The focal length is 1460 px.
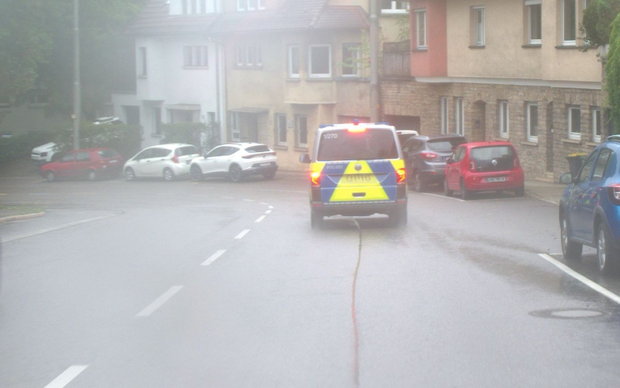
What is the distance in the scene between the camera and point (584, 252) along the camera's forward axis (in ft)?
62.4

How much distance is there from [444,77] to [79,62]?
32875mm

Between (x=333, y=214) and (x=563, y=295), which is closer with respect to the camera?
(x=563, y=295)

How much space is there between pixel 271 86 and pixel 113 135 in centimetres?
959

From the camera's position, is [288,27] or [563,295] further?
[288,27]

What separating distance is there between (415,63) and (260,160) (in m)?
7.32

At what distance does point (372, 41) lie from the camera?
5845cm

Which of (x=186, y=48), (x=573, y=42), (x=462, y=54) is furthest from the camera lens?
(x=186, y=48)

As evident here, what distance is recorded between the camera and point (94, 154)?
6499cm

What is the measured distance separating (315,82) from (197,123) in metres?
8.49

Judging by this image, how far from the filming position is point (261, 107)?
6247 cm

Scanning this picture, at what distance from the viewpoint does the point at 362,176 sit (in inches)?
1045

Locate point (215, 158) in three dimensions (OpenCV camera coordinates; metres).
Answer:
(-3.84, -1.44, 59.01)

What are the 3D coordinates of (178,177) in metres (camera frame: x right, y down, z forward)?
(-5.63, -0.68, 62.39)

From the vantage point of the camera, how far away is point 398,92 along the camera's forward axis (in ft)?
181

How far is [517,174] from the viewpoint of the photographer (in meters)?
37.6

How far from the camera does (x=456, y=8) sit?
163 feet

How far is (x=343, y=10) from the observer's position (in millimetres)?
57862

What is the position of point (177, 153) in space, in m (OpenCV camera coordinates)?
(-5.57, -1.69, 61.25)

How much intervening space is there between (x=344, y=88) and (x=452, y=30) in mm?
9052

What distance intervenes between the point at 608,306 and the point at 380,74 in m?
43.9

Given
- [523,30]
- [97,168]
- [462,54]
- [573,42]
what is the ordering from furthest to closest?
[97,168]
[462,54]
[523,30]
[573,42]

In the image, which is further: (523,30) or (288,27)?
(288,27)
